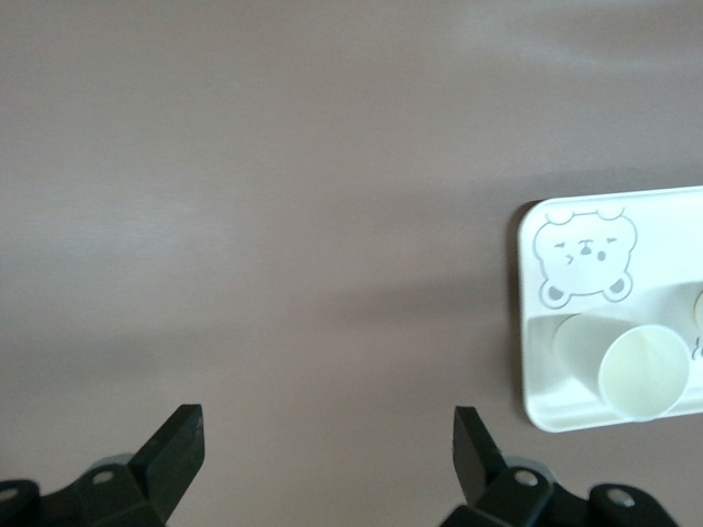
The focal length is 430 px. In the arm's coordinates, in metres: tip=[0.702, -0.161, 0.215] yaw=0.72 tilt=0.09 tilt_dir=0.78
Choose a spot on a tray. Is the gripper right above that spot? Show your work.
Tray: at (659, 230)
Where the gripper would land: (320, 318)
Gap right in the image ≈ 0.319 m
Gap up in the image ≈ 0.074 m
Image right, in the arm's axes = (cos(yaw), sin(yaw)) = (cos(0.72), sin(0.72)) = (0.752, 0.659)
Image up, in the arm's axes = (-sin(yaw), cos(yaw)) = (-0.659, 0.752)
Move = gap right × image right + gap up × image up = 0.319 × (0.752, 0.659) + 0.074 × (-0.659, 0.752) = (0.191, 0.266) m
New position = tip + move = (0.702, -0.161) + (0.191, 0.266) = (0.893, 0.105) m
Length of the move = √(0.191² + 0.266²) = 0.327 m
Lined up (within 0.02 m)? 0.327 ≥ 0.02, so no
